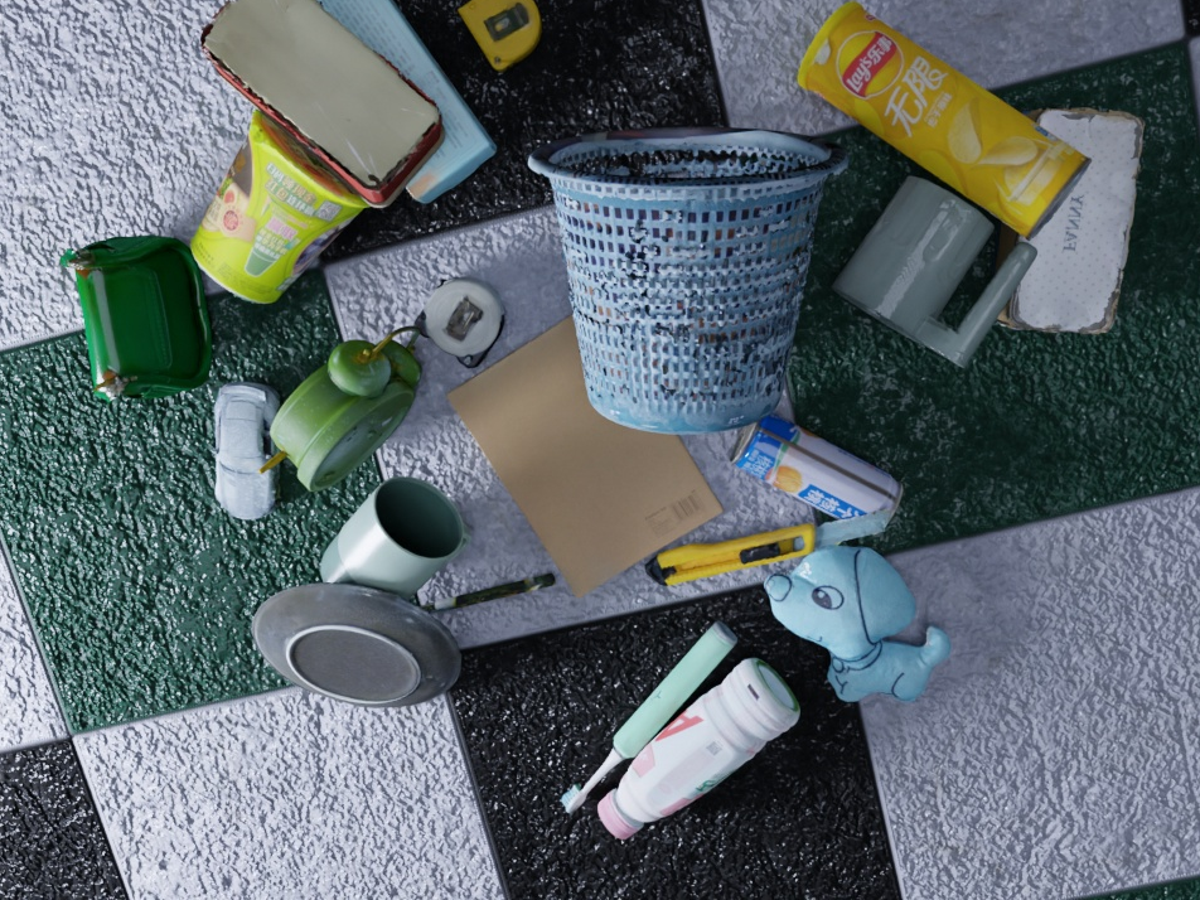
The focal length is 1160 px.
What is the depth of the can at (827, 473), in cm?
94.9
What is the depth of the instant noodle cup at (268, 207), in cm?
91.2
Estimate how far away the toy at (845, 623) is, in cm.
97.5
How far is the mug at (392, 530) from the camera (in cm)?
96.6
